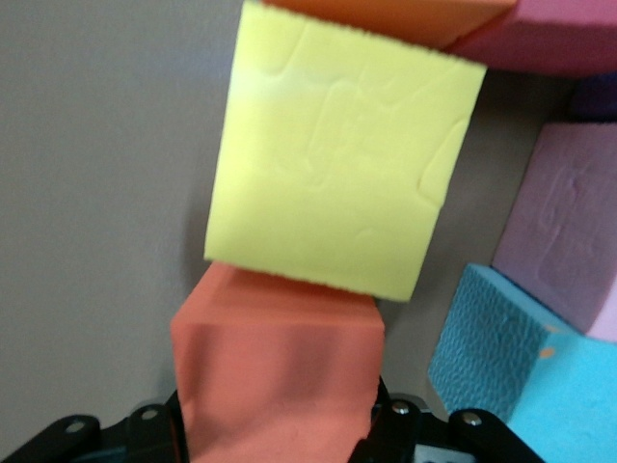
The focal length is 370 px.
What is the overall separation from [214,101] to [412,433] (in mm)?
133

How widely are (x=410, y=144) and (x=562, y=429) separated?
107 mm

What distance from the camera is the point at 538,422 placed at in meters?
0.12

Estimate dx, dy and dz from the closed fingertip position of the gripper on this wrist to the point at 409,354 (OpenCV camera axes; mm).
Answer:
(58, -1, 15)

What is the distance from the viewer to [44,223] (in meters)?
0.16

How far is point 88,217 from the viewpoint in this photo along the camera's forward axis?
6.25 inches

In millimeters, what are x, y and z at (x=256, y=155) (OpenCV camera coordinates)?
(-13, -19, 93)

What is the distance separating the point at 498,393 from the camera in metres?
0.13

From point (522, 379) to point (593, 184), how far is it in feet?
0.22

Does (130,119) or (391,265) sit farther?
(130,119)

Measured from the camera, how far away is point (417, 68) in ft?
0.29

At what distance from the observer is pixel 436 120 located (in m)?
0.09

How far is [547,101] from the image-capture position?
0.15m

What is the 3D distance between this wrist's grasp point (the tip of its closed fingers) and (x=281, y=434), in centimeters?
4.9

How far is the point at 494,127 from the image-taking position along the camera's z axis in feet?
0.50

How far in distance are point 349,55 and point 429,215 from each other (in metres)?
0.04

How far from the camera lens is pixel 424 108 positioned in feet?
0.30

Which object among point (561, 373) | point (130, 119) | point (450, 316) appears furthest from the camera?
point (450, 316)

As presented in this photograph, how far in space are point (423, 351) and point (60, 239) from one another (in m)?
0.17

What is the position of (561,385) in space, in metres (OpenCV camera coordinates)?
(0.079, 0.048, 0.116)

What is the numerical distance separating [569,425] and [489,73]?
0.13 meters

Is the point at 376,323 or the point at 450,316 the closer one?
the point at 376,323

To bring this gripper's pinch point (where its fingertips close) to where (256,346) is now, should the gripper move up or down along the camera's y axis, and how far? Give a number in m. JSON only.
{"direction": "up", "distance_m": 0.027}

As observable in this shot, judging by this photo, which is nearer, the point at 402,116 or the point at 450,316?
the point at 402,116

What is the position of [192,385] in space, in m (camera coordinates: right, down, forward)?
(-0.035, 0.045, 0.109)

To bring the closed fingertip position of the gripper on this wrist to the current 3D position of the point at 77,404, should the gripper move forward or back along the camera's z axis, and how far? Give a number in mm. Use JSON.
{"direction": "forward", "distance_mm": 20}

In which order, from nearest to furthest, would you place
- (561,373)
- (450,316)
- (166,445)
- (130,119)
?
(166,445) → (561,373) → (130,119) → (450,316)
